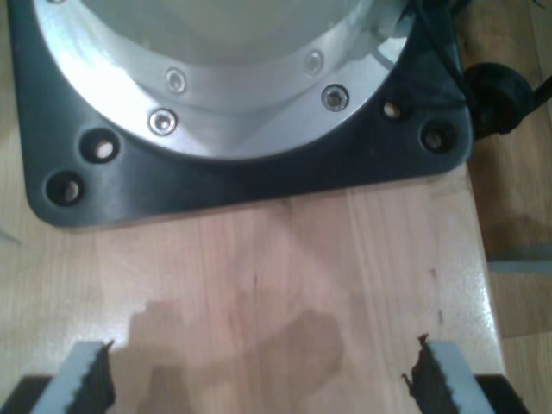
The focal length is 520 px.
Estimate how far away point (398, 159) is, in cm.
17.7
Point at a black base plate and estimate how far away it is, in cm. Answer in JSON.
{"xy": [249, 185], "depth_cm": 16.1}
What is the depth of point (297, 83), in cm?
11.7
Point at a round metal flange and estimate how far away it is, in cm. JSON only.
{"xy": [216, 94], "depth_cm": 11.6}
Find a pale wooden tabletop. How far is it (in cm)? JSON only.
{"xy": [259, 276], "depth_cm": 17.6}
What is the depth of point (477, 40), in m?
0.971
